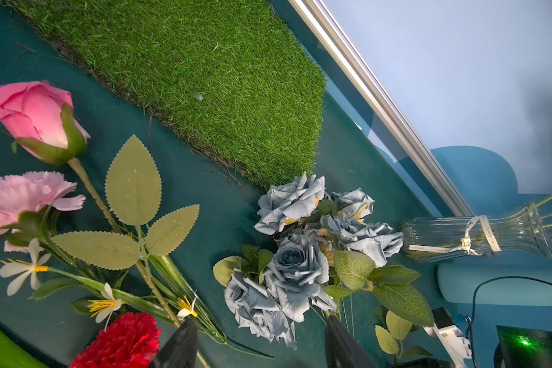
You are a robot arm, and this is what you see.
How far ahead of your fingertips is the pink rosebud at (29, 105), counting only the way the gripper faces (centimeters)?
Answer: 9.6 centimeters
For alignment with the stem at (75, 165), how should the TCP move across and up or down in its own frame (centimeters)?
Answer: left by 15.4 centimeters / up by 3.4 centimeters
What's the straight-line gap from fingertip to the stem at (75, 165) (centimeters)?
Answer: 18.9 centimeters
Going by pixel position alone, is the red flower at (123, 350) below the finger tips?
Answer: yes
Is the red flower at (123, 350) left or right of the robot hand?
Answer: left
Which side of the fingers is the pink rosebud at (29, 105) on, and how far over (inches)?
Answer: left by 6.3 inches
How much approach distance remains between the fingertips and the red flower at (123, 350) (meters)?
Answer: 0.024 meters
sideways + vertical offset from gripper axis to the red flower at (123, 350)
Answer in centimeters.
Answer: left by 9.7 centimeters / down by 6.6 centimeters
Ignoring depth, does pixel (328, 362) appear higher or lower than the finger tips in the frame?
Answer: lower
